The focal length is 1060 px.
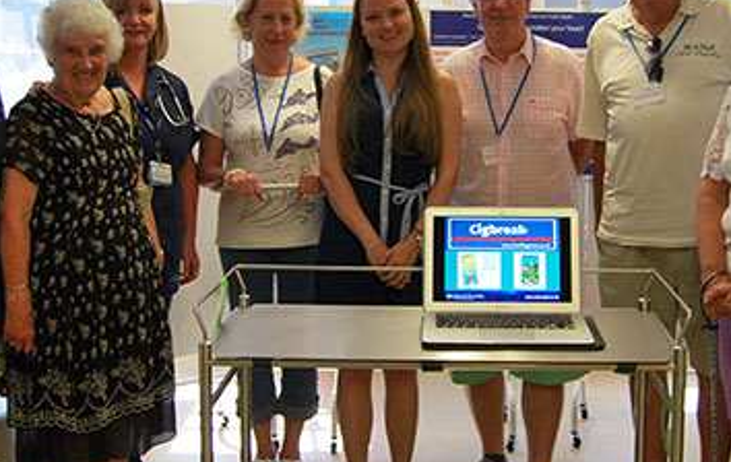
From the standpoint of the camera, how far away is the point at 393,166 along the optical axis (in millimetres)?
2848

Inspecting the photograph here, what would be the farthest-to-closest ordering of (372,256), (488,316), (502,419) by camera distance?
(502,419) → (372,256) → (488,316)

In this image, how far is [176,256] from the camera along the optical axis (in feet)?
10.3

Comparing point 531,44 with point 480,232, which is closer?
point 480,232

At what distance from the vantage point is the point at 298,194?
10.2ft

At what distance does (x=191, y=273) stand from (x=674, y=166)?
1505 mm

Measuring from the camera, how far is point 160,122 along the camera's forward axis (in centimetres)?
300

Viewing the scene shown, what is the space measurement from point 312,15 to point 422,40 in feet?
5.14

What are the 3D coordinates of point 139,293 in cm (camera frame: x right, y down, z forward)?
(-55, 15, 257)

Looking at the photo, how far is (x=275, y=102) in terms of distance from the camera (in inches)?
123

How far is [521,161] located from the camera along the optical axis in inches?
117

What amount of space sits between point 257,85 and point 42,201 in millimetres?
887

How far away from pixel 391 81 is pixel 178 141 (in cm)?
65

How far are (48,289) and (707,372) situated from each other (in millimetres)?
1734

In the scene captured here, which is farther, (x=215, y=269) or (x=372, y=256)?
(x=215, y=269)

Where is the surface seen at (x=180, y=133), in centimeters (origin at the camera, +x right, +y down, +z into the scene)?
(-53, -28, 306)

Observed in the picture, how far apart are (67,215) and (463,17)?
2390 millimetres

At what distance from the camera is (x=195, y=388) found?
467 centimetres

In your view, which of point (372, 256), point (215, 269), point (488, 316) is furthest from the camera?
point (215, 269)

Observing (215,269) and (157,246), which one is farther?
(215,269)

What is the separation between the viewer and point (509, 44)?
2969mm

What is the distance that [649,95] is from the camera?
280cm

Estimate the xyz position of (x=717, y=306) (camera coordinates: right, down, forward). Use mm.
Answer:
(824, 177, 2497)
